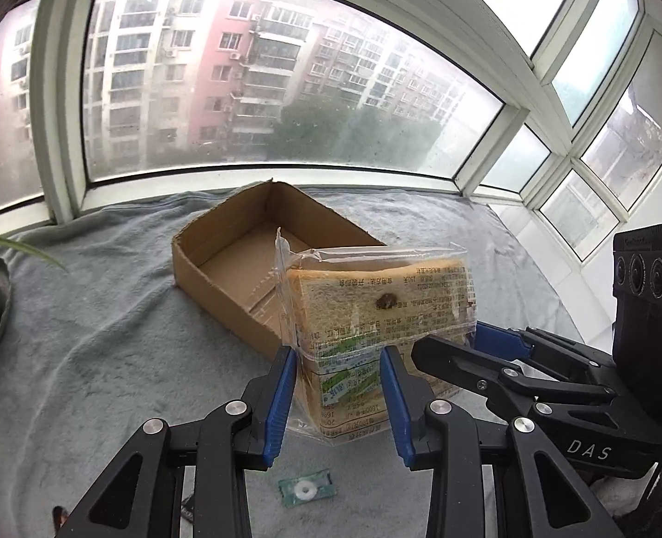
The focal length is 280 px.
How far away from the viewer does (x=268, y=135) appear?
0.380 metres

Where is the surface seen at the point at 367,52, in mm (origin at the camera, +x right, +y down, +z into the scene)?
(51, -318, 327)

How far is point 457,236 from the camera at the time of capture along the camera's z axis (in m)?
0.551

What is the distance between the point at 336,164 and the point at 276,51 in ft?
0.803

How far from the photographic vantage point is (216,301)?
0.732 ft

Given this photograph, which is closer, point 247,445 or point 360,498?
point 247,445

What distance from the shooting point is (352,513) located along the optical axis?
0.568 ft

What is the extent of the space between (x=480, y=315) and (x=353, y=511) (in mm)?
346

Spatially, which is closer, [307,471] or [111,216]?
[307,471]

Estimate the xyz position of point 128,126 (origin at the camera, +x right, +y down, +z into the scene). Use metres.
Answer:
(-0.248, -0.177, 0.249)

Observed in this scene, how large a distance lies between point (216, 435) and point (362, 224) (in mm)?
408

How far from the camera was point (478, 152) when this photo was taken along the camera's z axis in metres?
0.640

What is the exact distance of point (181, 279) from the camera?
242 mm

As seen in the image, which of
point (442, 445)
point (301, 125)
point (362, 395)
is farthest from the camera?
point (301, 125)

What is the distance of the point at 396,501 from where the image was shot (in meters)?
0.190

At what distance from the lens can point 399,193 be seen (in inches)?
22.22

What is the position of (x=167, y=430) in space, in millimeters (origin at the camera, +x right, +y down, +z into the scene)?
(-46, 44, 60)

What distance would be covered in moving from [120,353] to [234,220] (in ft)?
0.613

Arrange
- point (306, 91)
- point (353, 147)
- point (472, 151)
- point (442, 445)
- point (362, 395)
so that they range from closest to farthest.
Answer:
point (442, 445) < point (362, 395) < point (306, 91) < point (353, 147) < point (472, 151)

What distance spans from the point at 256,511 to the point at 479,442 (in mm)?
196

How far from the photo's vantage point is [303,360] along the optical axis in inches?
4.28

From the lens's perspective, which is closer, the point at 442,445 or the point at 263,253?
the point at 442,445

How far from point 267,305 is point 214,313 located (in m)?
0.058
